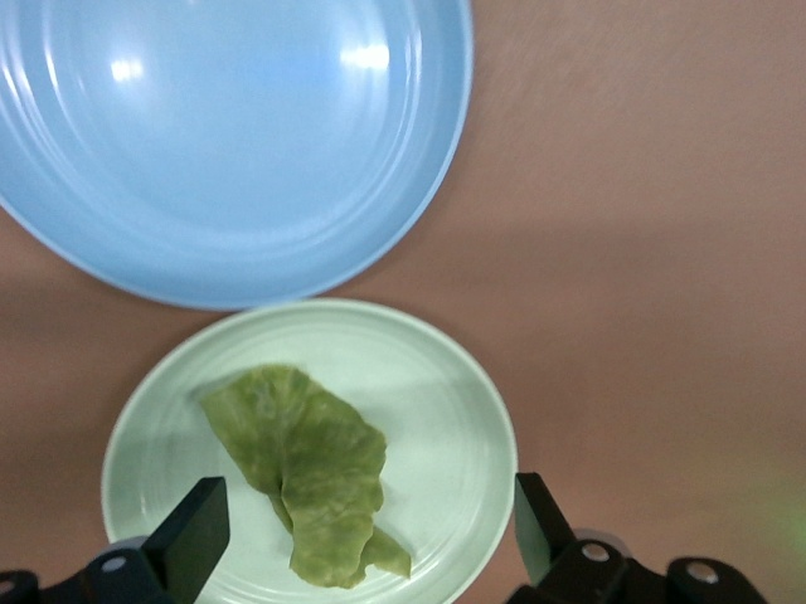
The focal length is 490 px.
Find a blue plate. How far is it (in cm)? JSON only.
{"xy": [214, 154], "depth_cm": 21.5}
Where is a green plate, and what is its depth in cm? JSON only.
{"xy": [416, 384], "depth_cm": 25.1}
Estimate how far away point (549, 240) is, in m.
0.251
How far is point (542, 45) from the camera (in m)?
0.226
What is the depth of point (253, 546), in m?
0.261
